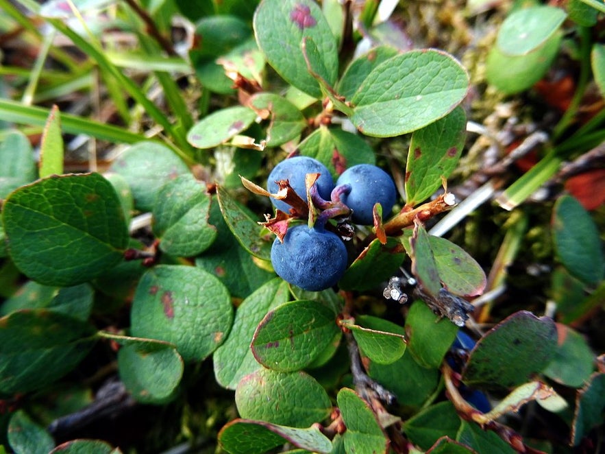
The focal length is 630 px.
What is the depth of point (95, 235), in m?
0.077
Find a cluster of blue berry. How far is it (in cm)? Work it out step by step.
Location: (316, 240)
Edges: (288, 281), (359, 164)
Apparent size = sqrt((359 - 288)^2 + (281 - 164)^2) = 137 px
Physical size: about 1.4 cm
Depth = focal length * physical size / apparent size = 630 * 1.4 / 137 = 6.4 cm
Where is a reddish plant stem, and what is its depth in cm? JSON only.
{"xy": [418, 214], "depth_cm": 6.6}
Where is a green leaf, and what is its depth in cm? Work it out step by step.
Location: (408, 93)
Edges: (351, 119), (463, 68)
Apparent size = sqrt((463 - 351)^2 + (119 - 68)^2) = 123 px
Physical size: about 1.4 cm
Depth = focal length * physical size / apparent size = 630 * 1.4 / 123 = 7.2 cm
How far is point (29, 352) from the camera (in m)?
0.079
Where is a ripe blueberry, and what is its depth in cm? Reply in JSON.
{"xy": [310, 258], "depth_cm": 6.3}
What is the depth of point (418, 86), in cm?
6.9
